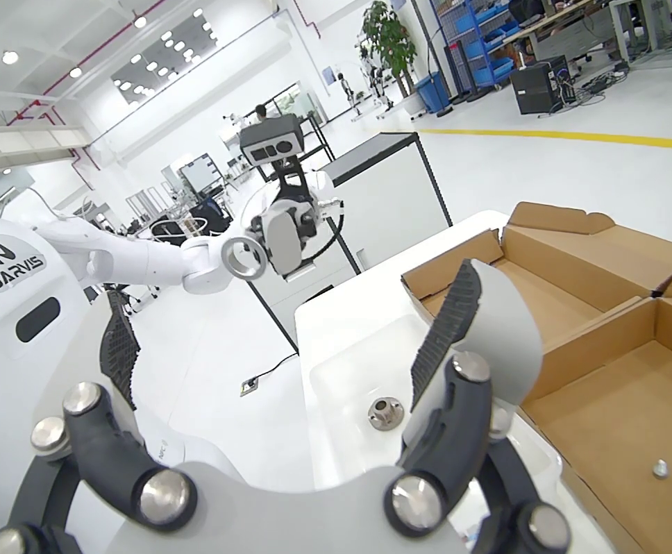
I'd like the distance from the camera to the surface at (441, 42). Measure in m. 4.21
Checking: how far is the surface at (482, 26) from my camera right now? Measure in m. 3.93
distance from camera to the surface at (564, 33)? Measure in m. 3.24
